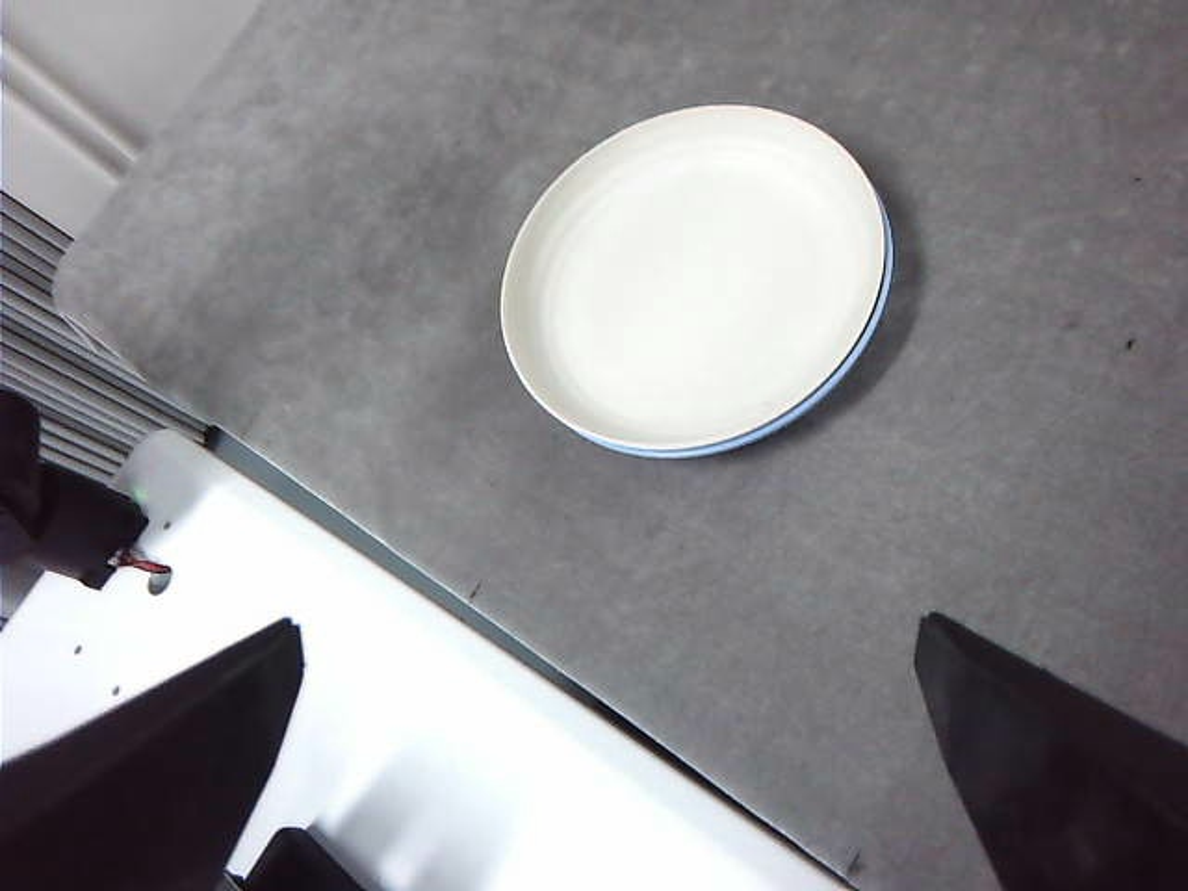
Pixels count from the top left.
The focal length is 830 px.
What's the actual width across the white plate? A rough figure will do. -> approximately 20 cm
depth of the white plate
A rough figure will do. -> approximately 46 cm
